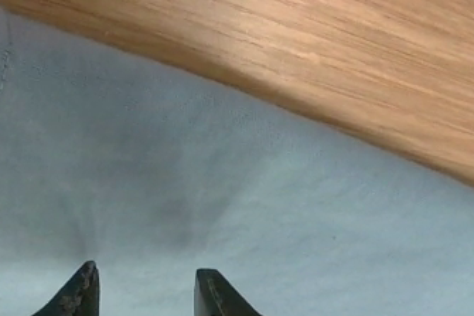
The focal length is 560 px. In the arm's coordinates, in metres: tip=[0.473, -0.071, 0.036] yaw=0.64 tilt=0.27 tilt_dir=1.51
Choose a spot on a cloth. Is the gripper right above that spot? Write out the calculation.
Cloth: pixel (17, 150)
Spot straight below the gripper: (142, 240)
Offset right in the image ≈ -0.031 m
Offset up in the image ≈ 0.034 m
Image right, in the arm's axes = (cos(yaw), sin(yaw)) = (cos(0.64), sin(0.64)) = (0.802, 0.597)
Image up, in the arm's axes = (-sin(yaw), cos(yaw)) = (-0.597, 0.802)
Move = offset right × image right + offset up × image up = -0.031 × (0.802, 0.597) + 0.034 × (-0.597, 0.802) = (-0.045, 0.009) m
Target = tip + move = (0.473, -0.071) + (-0.045, 0.009) = (0.428, -0.062) m
Length of the move = √((-0.045)² + 0.009²) = 0.046 m
Lined up (within 0.02 m)? 0.046 ≥ 0.02, so no
